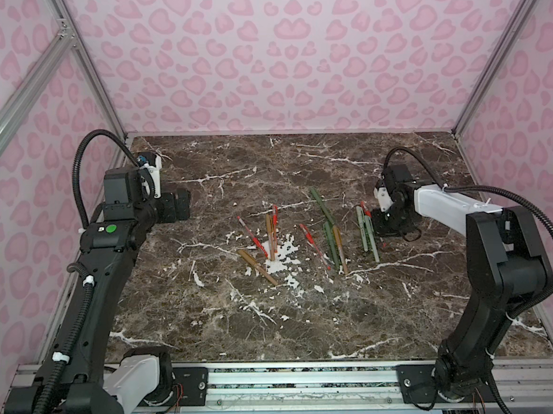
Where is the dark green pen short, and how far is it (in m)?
(328, 232), 0.974 m
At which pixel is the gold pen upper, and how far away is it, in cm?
(269, 220), 100.4 cm
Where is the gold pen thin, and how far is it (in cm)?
(336, 229), 98.6 cm
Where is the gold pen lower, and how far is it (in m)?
(249, 258), 0.932 m
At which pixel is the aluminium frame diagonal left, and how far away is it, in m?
(29, 85), 0.787 m
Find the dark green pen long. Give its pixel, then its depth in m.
(312, 189), 1.070 m
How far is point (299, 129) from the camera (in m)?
1.261
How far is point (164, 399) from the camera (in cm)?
72.0
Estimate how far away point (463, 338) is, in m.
0.623
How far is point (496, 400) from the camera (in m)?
0.725
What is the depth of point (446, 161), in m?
1.152
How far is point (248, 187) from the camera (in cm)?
108.8
